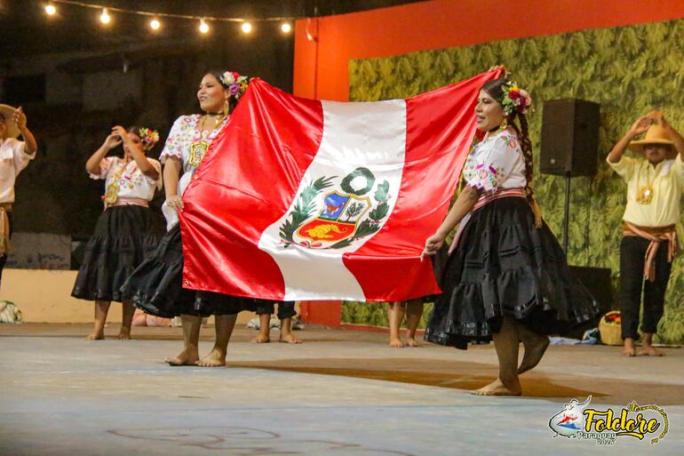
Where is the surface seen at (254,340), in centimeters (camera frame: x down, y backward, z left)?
(83, -827, 65)

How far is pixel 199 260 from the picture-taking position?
5.39 m

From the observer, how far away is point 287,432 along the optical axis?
3189mm

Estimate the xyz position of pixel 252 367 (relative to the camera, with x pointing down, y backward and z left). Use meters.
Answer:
(0.70, -5.63, 0.45)

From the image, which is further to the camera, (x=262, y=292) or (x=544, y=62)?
(x=544, y=62)

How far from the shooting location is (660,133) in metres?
8.43

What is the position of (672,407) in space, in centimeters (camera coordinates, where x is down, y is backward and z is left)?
(69, -429, -126)

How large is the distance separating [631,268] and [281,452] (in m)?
5.94

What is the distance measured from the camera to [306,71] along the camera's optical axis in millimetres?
11875

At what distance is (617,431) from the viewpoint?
3.49 meters

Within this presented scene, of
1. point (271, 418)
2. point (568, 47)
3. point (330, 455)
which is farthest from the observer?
point (568, 47)

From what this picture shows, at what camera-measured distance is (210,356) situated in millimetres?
5602

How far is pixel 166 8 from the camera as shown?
11.5 m

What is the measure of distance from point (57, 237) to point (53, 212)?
0.24m

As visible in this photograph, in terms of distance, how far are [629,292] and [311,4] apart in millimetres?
5233

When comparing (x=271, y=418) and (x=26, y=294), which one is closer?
(x=271, y=418)

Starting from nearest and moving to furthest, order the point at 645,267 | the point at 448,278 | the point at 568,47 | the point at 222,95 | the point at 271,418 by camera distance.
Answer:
the point at 271,418 → the point at 448,278 → the point at 222,95 → the point at 645,267 → the point at 568,47

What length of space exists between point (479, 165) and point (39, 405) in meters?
1.93

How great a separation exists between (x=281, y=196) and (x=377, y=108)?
0.71 metres

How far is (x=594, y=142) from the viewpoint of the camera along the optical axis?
31.8ft

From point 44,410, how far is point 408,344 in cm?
514

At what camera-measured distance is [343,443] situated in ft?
9.89

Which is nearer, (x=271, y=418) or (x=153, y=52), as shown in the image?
(x=271, y=418)
